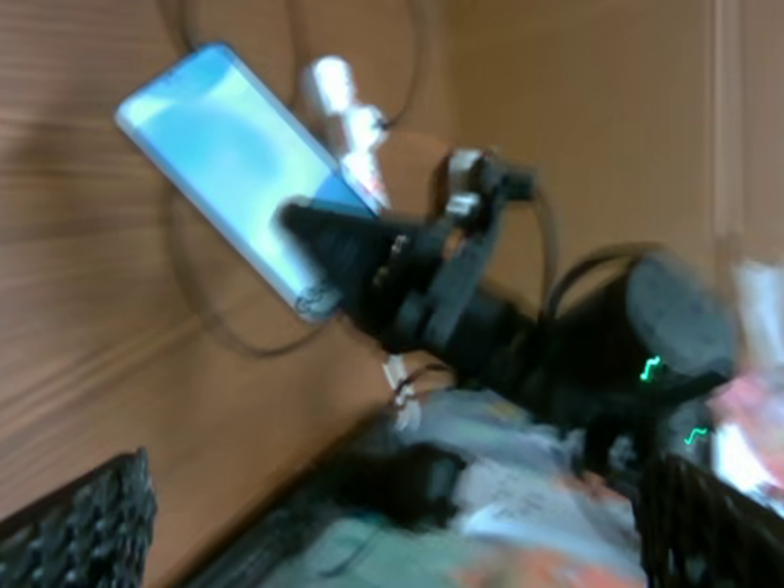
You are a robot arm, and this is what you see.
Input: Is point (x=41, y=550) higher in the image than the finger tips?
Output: no
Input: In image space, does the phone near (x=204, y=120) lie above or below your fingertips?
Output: above
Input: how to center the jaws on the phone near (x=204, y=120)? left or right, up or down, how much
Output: 9.6 centimeters to the left, 3.1 centimeters up
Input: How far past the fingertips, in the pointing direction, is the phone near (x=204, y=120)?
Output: 22.9 centimeters
